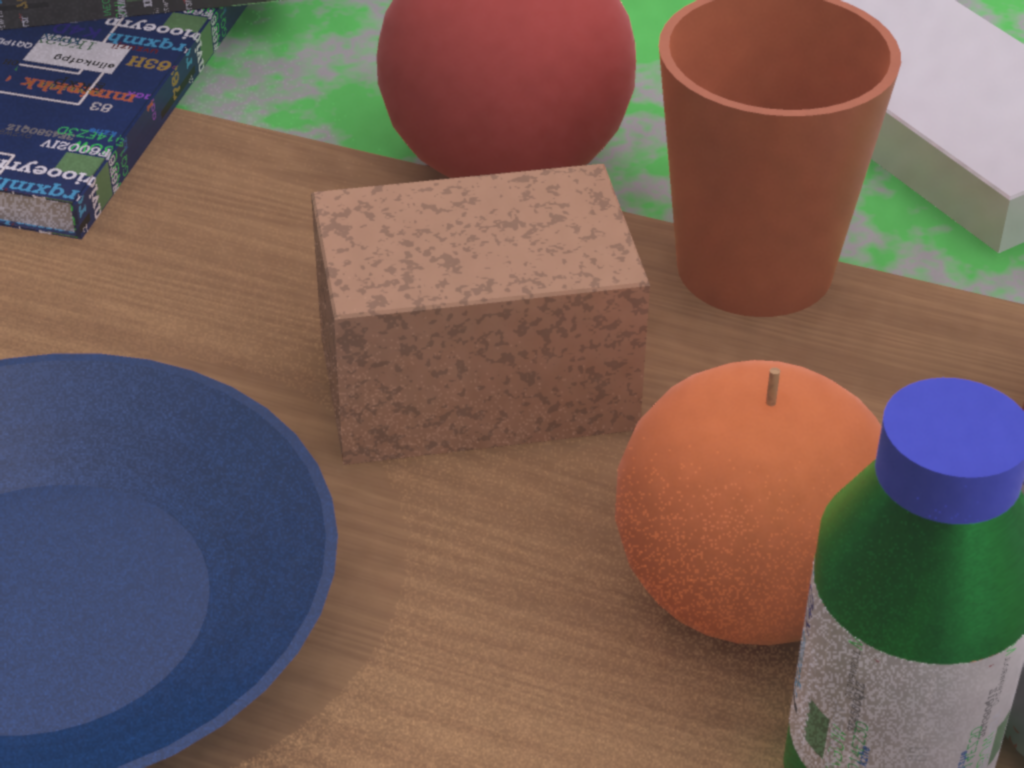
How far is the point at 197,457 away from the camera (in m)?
0.539

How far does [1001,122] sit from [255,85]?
256 millimetres

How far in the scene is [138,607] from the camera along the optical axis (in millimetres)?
509

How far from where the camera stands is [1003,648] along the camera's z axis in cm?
41.8

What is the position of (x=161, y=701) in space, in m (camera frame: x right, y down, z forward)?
(-0.084, 0.076, 0.481)

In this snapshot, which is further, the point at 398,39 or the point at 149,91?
the point at 149,91

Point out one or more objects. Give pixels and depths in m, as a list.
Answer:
- cup (765,164): 0.560 m

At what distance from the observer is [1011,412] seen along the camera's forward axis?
0.407 meters

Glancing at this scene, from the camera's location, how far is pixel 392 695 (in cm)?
49.3

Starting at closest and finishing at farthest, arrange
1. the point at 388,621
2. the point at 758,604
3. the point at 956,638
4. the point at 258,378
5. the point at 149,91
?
1. the point at 956,638
2. the point at 758,604
3. the point at 388,621
4. the point at 258,378
5. the point at 149,91

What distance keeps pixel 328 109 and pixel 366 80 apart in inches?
0.88

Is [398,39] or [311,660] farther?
[398,39]

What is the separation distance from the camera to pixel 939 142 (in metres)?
0.641

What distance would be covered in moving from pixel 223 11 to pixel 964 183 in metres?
0.271

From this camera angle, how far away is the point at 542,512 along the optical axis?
21.33 inches

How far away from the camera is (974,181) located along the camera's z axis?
2.066 feet

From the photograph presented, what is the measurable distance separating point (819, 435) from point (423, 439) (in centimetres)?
12.7

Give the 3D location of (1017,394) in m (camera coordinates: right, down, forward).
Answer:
(0.147, 0.003, 0.580)
